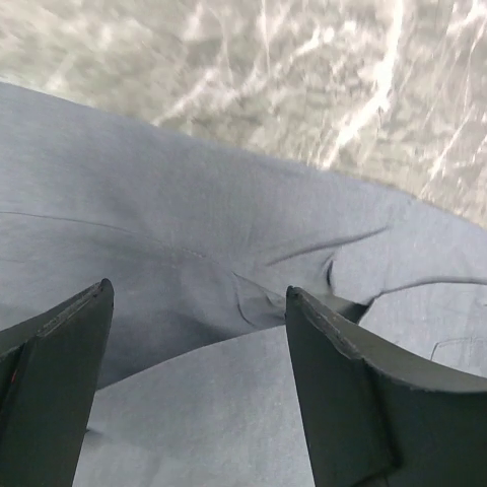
How far is the grey cloth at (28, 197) in front of your fingers, counting only the gripper's forward direction in meters? A rough figure will do.

0.06 m

The grey cloth - right of the hand or not? (Y/N)

N

